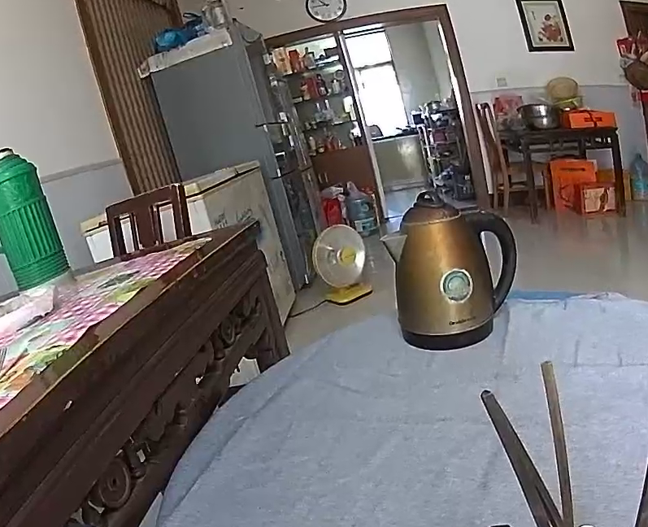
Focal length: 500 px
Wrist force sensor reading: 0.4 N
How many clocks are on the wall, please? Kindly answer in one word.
One

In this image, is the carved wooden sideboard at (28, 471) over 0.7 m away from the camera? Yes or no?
No.

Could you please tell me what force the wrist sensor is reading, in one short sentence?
The wrist force sensor reads 0.4 N.

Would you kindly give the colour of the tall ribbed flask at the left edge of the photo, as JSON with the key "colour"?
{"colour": "green"}

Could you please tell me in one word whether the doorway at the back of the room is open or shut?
Open

